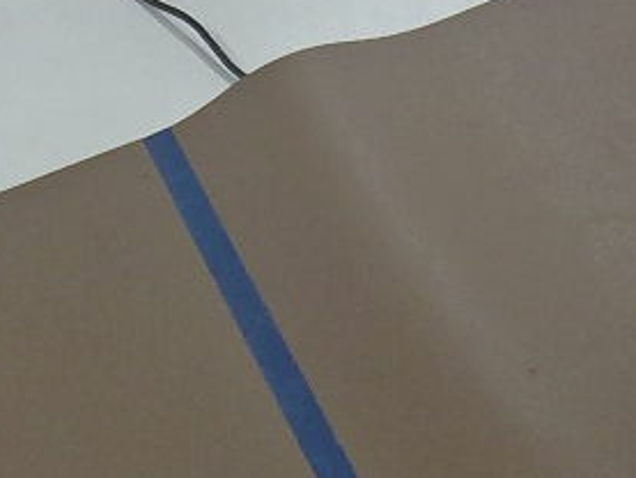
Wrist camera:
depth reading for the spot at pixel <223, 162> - 14 inches.
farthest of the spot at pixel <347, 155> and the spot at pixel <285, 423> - The spot at pixel <347, 155>.
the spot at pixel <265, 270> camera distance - 13 inches.
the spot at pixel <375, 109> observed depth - 14 inches.
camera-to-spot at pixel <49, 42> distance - 21 inches.
